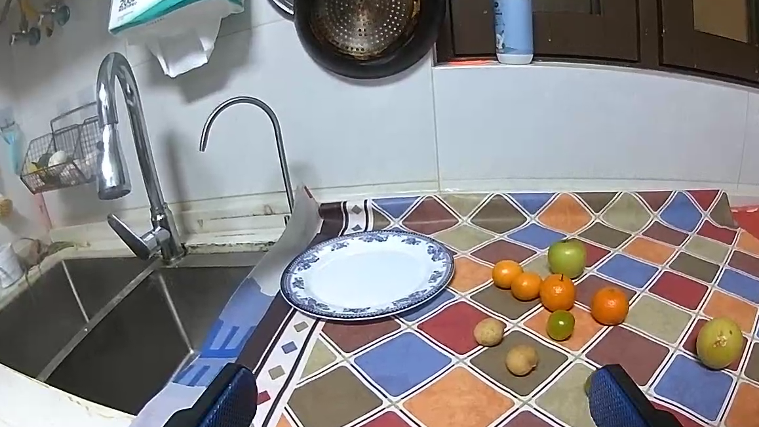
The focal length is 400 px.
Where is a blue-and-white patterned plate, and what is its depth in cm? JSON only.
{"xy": [374, 272], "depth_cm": 51.6}
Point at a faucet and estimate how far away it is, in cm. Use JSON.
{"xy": [112, 178], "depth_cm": 36.7}
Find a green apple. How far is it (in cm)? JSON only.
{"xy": [567, 258], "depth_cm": 45.4}
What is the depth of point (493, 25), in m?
0.589
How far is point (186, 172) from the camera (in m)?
0.673
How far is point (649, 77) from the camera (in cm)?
53.9
